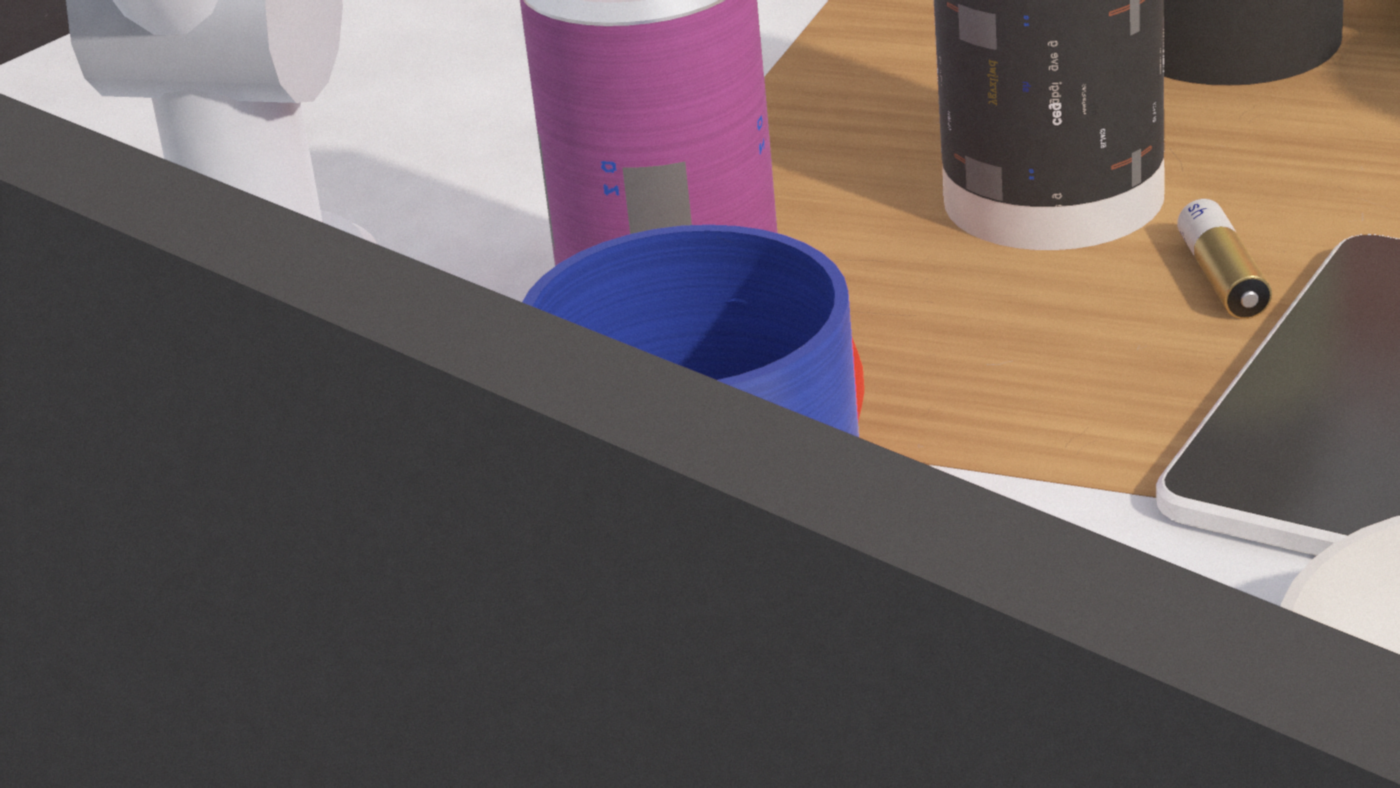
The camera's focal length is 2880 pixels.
Query: need distance the battery at (x=1224, y=259) to pixel (x=595, y=52)
No need to be exact.
Result: about 20 cm
Query: Is pixel (x=1357, y=245) in excess of 40 cm from the lens? Return a boolean.
Result: true
Query: I need the actual distance from pixel (x=1357, y=245) to pixel (x=878, y=401), not the on-screen one. No need to be exact.
Result: about 16 cm
Query: How far is the battery at (x=1224, y=259) from me, looking through this camera? No need to be exact.
Result: about 84 cm
Query: Which is farther from the spot the photo was taken from, pixel (x=1219, y=649) or pixel (x=878, y=401)?
Result: pixel (x=878, y=401)
